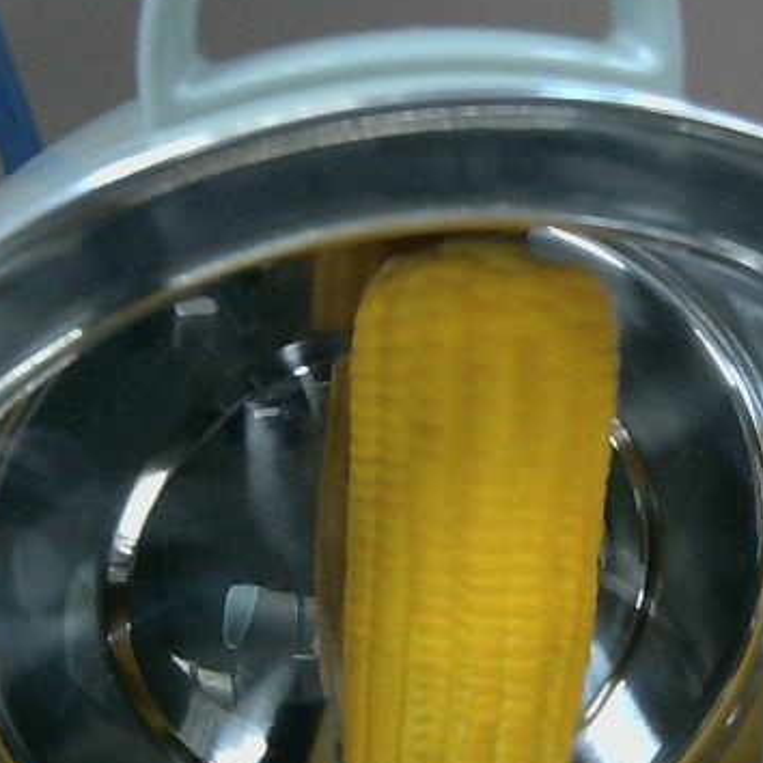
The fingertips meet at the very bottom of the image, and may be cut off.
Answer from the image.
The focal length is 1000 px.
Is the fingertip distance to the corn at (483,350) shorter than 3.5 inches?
Yes.

